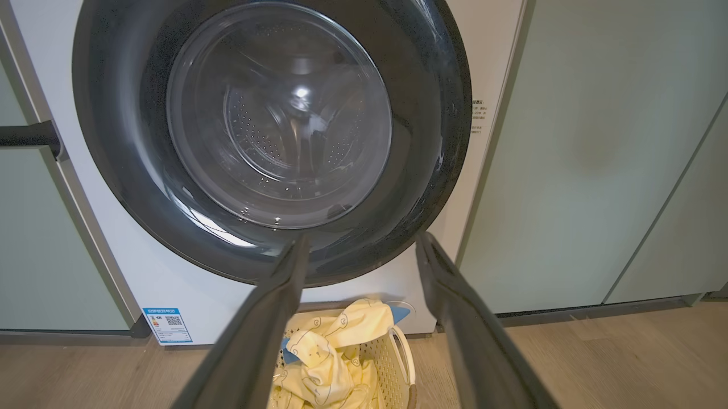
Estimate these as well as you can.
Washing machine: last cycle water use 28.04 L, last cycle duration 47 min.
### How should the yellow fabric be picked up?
Pinch a raised fold gently and lift it straight up so it doesn't snag on the basket.

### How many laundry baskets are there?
Just one.

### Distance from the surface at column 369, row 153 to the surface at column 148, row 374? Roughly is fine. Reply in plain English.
Around 65 centimeters, point to point.

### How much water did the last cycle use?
The last cycle used 28.04 L of water.

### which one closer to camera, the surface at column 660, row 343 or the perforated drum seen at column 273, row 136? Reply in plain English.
The perforated drum seen at column 273, row 136, I think.

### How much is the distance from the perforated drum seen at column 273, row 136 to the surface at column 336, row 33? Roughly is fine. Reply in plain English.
It's about 16 centimeters.

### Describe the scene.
A white front-loading machine with a large dark round door stands between pale green cabinet panels on a wood-look floor. In front of it is a light-coloured basket holding yellow patterned fabric with a bit of blue. Two dark gripper fingers reach in from the bottom of the view.

